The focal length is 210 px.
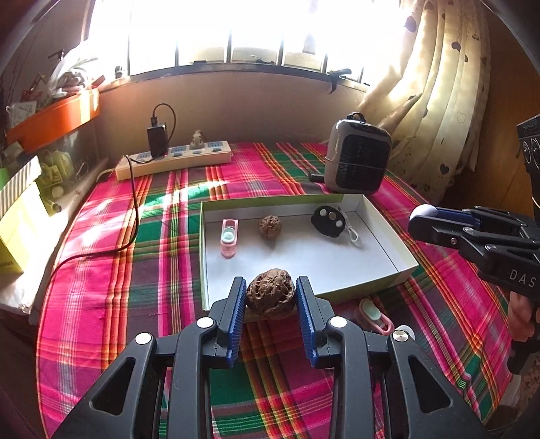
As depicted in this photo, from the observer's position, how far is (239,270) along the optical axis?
22.1 cm

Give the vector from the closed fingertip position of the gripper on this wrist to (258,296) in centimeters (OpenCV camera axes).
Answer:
(-0.6, 0.1, -2.3)

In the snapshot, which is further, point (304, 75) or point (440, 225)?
point (304, 75)

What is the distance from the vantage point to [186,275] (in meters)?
0.211

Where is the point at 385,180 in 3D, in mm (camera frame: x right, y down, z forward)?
(286, -121, 451)

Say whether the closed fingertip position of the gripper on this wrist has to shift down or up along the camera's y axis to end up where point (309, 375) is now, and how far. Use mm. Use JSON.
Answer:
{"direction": "down", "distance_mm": 91}

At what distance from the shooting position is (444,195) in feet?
2.462

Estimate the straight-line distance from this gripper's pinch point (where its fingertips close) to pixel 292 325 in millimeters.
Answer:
78

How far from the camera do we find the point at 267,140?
569mm

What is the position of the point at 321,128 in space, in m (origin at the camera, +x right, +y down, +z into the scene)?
(0.159, -0.315, 0.579)

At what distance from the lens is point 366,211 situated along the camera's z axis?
0.975ft

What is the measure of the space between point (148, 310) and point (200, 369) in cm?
15.8

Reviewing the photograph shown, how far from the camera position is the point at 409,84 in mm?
408

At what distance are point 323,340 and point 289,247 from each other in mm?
181

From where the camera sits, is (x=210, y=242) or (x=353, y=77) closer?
(x=210, y=242)

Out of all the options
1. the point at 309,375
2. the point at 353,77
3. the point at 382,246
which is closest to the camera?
the point at 309,375

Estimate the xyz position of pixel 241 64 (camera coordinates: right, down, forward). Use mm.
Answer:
(-75, -430, 414)

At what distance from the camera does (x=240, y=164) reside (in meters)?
0.416

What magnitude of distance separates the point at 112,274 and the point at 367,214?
361mm

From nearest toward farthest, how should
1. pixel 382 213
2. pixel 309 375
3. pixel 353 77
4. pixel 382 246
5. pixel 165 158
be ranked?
1. pixel 309 375
2. pixel 382 246
3. pixel 382 213
4. pixel 165 158
5. pixel 353 77

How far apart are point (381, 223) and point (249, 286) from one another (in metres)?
0.232

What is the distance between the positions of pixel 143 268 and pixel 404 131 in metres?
0.787

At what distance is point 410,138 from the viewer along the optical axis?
1.745ft

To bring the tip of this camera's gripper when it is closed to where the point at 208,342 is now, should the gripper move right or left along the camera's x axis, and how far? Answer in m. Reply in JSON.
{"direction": "left", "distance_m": 0.024}

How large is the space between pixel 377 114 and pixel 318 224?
0.504m

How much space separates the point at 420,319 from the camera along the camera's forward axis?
18.6 cm
